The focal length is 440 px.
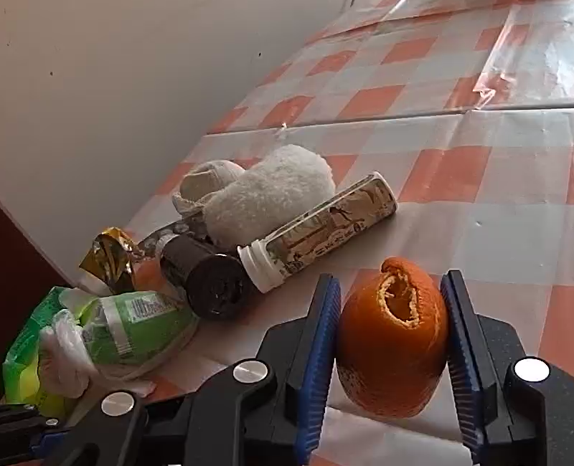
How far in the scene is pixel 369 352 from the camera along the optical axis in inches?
3.77

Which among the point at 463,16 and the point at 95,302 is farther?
the point at 463,16

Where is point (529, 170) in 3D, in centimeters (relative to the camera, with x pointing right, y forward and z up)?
(14.8, 24.0, 3.7)

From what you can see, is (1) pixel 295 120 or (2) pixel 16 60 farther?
(2) pixel 16 60

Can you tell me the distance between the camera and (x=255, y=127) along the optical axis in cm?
49.3

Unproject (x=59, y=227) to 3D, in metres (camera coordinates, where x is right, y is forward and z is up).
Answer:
(-0.350, 0.609, -0.002)

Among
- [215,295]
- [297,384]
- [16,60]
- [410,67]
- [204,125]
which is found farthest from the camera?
[204,125]

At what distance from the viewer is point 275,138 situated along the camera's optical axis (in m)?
0.447

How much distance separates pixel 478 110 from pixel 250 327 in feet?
0.766

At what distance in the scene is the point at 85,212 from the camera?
636mm

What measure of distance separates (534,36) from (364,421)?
381 mm

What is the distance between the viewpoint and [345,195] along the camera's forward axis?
27.0 centimetres

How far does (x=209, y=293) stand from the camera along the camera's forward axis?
263 mm

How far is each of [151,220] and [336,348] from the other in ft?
1.267

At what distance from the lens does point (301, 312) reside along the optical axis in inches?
10.24

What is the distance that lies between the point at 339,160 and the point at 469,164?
0.116 m

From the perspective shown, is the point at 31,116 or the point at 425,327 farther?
the point at 31,116

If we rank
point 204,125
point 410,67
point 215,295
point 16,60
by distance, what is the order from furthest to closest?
1. point 204,125
2. point 16,60
3. point 410,67
4. point 215,295

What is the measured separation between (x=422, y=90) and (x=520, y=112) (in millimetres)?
112

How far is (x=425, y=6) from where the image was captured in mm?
539

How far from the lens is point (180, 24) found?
27.39 inches

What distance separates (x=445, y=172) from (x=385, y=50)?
26.8 cm

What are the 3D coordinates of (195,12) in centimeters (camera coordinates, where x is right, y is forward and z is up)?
(-18.1, 71.2, 38.3)
